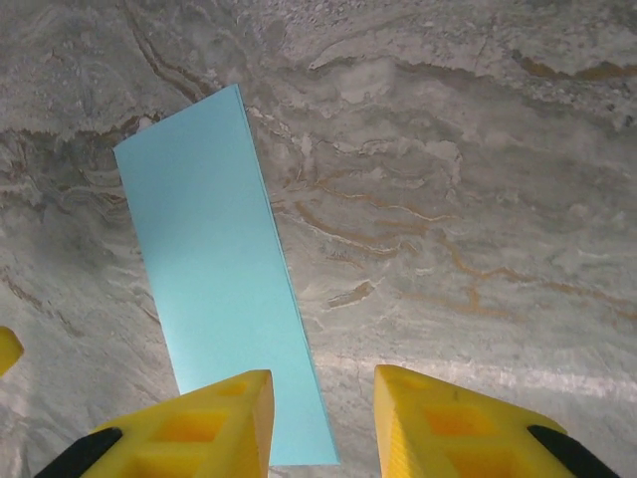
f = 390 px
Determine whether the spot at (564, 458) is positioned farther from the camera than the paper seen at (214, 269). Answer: nope
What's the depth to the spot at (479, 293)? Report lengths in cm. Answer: About 15.2 cm.
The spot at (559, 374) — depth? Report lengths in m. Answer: The spot at (559, 374) sits about 0.143 m away.
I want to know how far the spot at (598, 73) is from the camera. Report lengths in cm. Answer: 12.4 cm, roughly.
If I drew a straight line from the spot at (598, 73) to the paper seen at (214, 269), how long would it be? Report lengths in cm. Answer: Best guess: 18.7 cm.
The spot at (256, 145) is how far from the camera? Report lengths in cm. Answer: About 18.9 cm from the camera.
